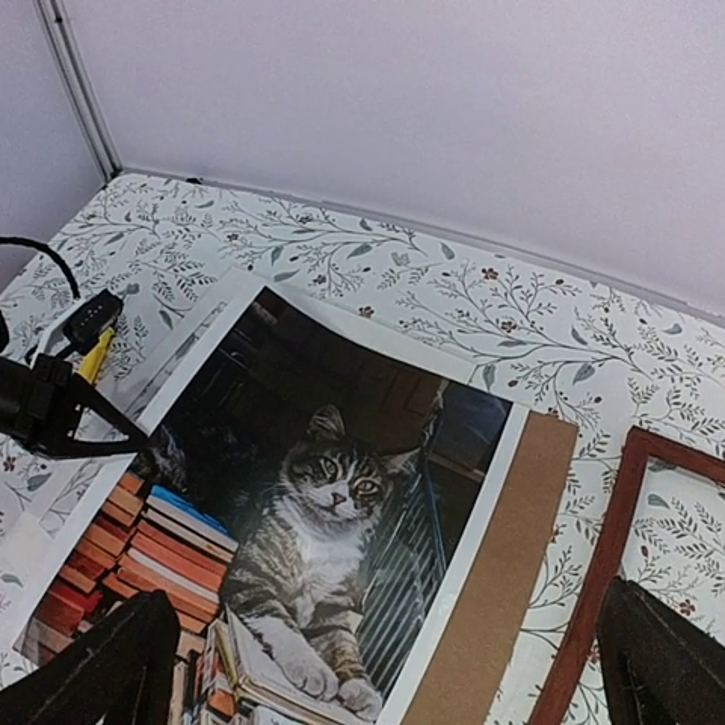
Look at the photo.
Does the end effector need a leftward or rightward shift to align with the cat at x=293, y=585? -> left
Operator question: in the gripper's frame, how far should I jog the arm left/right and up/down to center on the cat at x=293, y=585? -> 2.6 in left; 9.0 in down
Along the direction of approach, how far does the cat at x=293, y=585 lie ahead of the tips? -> 7.8 in
